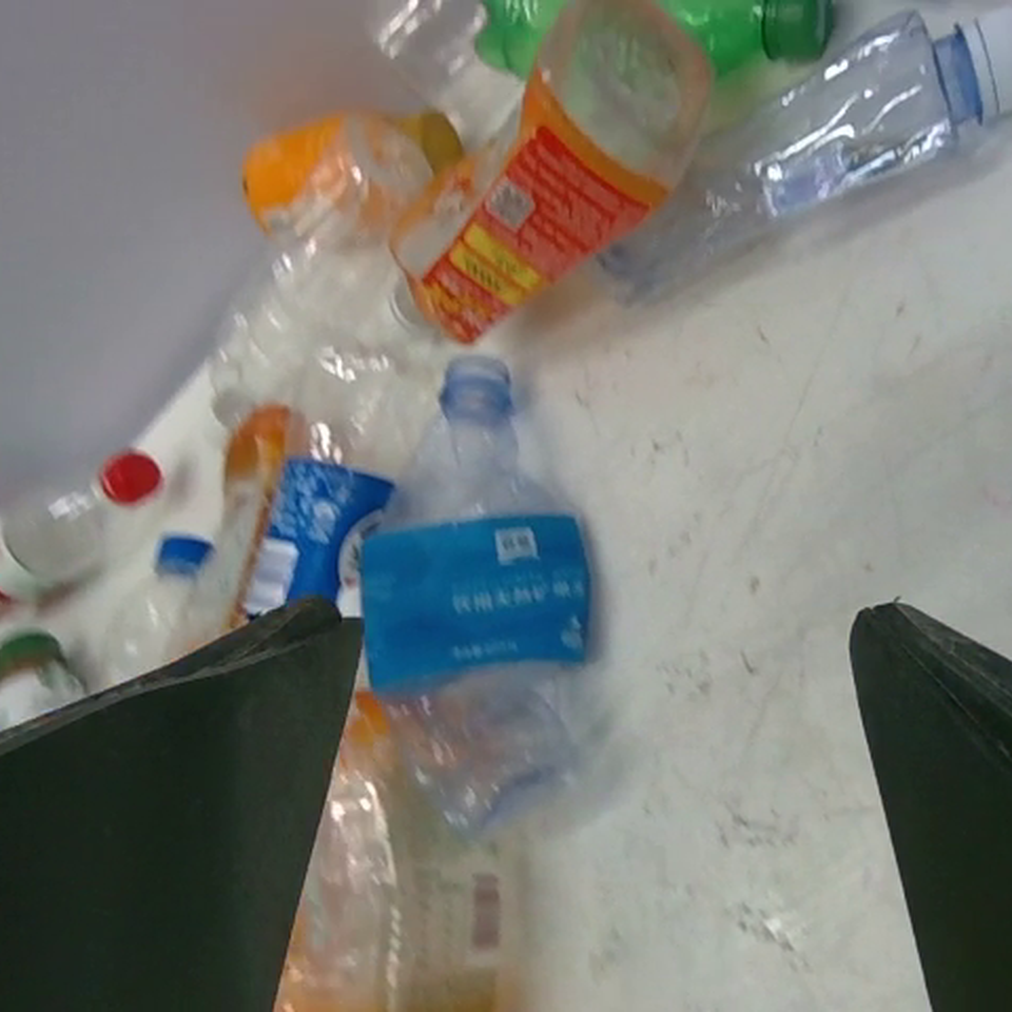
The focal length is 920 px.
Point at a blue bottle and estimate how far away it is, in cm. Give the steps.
Location: (473, 568)
Edge pixels: (365, 595), (589, 595)
Span in the image = 589 - 365 = 224 px
Actual span: about 8.6 cm
Distance = focal length * actual span / span in the image = 920 * 8.6 / 224 = 35.3 cm
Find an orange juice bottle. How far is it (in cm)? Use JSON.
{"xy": [561, 184], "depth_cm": 31.0}
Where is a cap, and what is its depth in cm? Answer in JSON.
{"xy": [1008, 47], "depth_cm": 29.3}
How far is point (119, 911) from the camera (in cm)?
8.0
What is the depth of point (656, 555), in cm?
35.9
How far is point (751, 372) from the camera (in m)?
0.355
